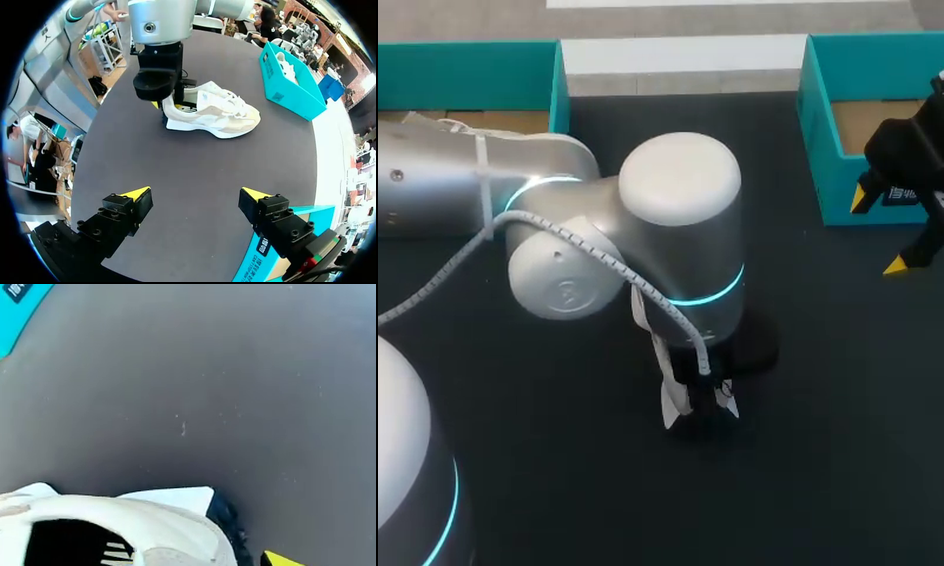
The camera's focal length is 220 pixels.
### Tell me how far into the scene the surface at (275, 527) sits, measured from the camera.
137 millimeters.

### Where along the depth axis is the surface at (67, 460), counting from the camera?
173 millimeters.

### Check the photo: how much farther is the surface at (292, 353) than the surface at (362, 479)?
43 millimeters.

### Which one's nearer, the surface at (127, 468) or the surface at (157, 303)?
The surface at (127, 468).

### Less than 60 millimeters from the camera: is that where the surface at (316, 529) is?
Nope.

